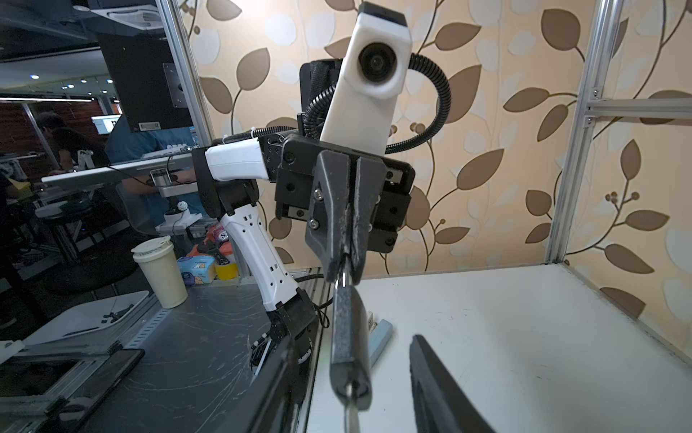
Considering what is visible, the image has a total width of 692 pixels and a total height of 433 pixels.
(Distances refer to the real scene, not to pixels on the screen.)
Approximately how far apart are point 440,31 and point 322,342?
2.494 ft

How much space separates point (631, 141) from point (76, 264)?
85.89 inches

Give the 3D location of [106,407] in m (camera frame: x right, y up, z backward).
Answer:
(-0.493, -0.364, -0.481)

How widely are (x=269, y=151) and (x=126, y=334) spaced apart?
0.72 meters

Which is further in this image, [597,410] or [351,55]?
[597,410]

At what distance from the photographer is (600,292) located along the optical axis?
0.63m

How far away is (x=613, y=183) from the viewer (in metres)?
0.60

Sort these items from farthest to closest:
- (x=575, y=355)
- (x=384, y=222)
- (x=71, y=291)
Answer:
1. (x=71, y=291)
2. (x=575, y=355)
3. (x=384, y=222)

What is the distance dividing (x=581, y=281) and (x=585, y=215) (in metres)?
0.17

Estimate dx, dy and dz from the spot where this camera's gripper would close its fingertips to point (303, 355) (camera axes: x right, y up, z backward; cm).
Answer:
(-10.8, -23.9, -42.2)

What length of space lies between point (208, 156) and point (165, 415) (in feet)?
1.52

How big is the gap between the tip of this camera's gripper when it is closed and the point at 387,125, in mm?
134

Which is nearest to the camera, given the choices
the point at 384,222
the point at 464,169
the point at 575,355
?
the point at 384,222

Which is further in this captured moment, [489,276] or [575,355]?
[489,276]

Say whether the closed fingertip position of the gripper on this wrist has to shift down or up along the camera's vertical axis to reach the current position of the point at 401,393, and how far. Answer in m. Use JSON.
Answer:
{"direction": "down", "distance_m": 0.269}

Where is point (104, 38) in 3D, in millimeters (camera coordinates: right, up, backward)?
(-628, 403, -608)

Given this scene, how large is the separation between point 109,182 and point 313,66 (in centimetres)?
82.4

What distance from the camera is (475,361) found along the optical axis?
494 mm

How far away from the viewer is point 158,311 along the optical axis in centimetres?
71.7

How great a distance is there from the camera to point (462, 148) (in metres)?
0.70

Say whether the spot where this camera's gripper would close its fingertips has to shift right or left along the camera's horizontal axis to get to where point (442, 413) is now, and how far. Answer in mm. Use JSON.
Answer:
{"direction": "right", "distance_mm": 23}

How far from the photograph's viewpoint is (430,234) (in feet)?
2.60

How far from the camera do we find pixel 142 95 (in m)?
0.69

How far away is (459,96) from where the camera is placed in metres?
0.65

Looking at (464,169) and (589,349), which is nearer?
(589,349)

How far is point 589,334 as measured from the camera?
20.52 inches

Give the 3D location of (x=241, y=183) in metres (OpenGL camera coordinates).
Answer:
(-0.218, 0.049, -0.467)
